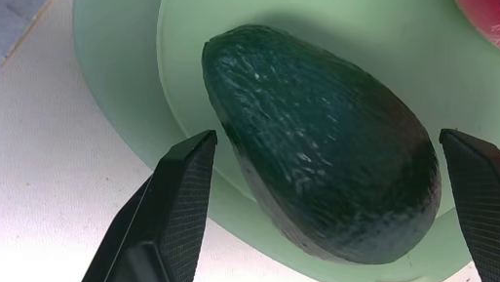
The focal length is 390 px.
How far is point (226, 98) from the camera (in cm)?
11.3
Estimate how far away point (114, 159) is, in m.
0.154
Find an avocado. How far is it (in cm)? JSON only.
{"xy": [318, 173], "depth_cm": 10.3}
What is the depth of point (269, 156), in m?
0.107
